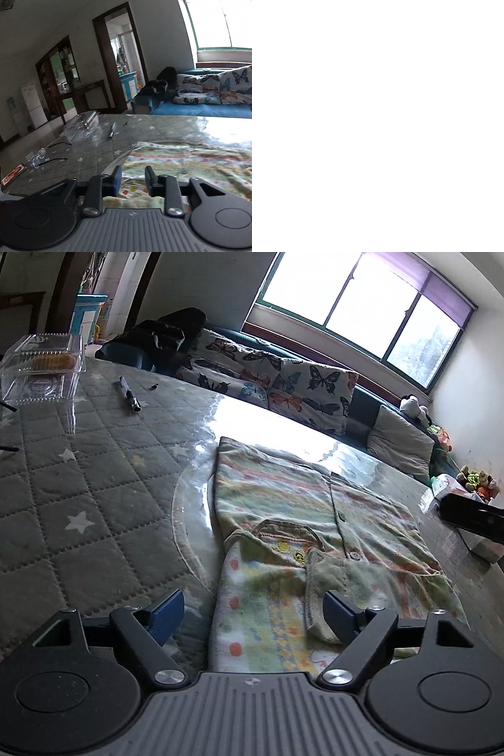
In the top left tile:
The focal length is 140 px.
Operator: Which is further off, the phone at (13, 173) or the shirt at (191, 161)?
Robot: The phone.
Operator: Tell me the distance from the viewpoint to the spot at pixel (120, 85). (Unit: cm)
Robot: Approximately 292.9 centimeters.
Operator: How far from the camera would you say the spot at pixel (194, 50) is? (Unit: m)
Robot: Approximately 1.913 meters.
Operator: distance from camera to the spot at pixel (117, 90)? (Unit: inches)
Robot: Approximately 114.2 inches.
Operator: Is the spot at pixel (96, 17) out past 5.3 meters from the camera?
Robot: No.
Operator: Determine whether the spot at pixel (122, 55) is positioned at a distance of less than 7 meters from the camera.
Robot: Yes.
